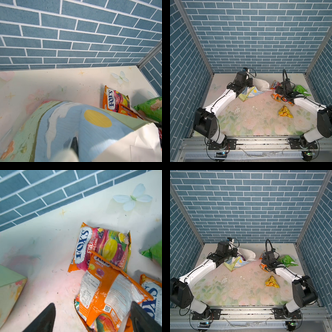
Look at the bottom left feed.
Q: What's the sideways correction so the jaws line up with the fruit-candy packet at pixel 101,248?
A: right 2.5 cm
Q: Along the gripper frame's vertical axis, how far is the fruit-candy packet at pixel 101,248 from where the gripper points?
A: up 0.3 cm
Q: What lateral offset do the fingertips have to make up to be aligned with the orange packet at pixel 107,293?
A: right 2.9 cm
